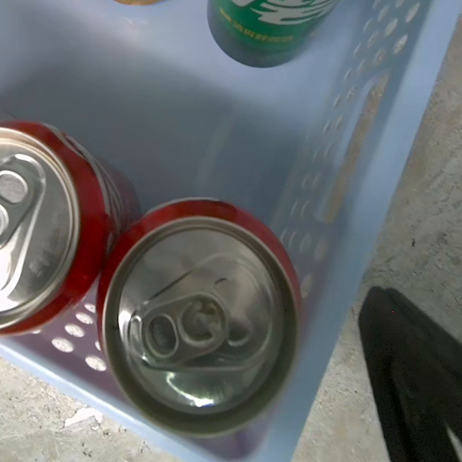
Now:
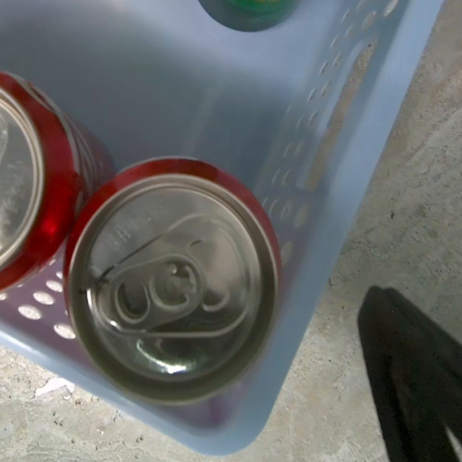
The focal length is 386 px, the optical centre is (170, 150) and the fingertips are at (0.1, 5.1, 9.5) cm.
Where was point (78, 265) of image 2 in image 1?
[112, 302]
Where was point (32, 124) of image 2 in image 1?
[67, 171]
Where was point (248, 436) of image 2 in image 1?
out of view
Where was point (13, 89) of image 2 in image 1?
[49, 140]
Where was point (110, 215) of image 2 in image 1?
[141, 254]
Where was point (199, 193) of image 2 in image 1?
[222, 233]
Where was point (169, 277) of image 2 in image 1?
[195, 314]
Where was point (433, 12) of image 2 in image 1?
[444, 42]
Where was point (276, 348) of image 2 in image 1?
[300, 380]
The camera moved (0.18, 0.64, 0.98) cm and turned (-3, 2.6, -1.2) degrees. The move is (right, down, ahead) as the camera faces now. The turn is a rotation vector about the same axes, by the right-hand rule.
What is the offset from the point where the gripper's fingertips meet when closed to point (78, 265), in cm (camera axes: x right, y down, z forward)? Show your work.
Match in image 1: (112, 302)
Lens distortion: small, but non-square pixels can throw off triangulation
Estimated depth ≈ 10.8 cm
Right of the camera ≈ -2.6 cm
Down from the camera ≈ 3.0 cm
Offset = (right, down, depth) − fingertips = (-2.6, 3.0, 10.8) − (0.1, 5.1, 9.5) = (-2.7, -2.1, 1.3) cm
Between the fingers? no
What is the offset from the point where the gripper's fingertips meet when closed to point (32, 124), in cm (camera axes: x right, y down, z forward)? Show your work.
Match in image 1: (67, 171)
Lens distortion: small, but non-square pixels can throw off triangulation
Estimated depth ≈ 11.0 cm
Right of the camera = (x − centre x) × depth ÷ focal length = (32 − 170) × 11.0 ÷ 386 = -3.9 cm
Down from the camera = (y − centre y) × depth ÷ focal length = (124 − 150) × 11.0 ÷ 386 = -0.7 cm
Offset = (right, down, depth) − fingertips = (-3.9, -0.7, 11.0) − (0.1, 5.1, 9.5) = (-4.0, -5.8, 1.5) cm
Between the fingers? no
